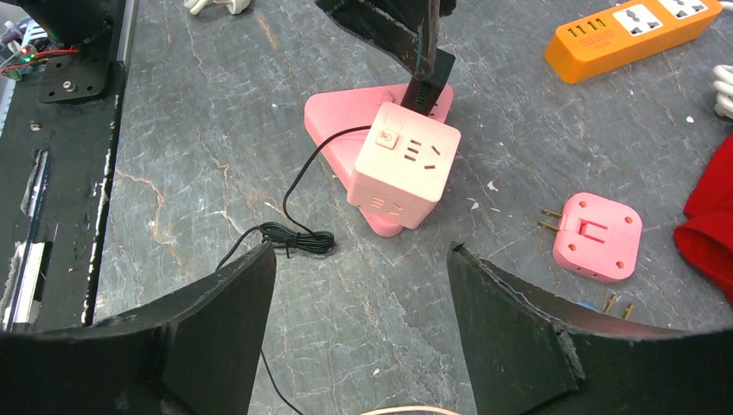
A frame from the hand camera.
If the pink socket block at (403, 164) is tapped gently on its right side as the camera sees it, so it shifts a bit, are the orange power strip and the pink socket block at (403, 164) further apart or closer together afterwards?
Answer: Further apart.
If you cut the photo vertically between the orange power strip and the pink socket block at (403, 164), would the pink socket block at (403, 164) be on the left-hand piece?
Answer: Yes.
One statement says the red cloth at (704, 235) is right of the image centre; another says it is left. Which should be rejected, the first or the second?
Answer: The second.
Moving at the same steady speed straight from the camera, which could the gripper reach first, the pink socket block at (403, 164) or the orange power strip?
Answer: The pink socket block.
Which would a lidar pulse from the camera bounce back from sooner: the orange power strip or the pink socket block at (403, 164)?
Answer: The pink socket block.
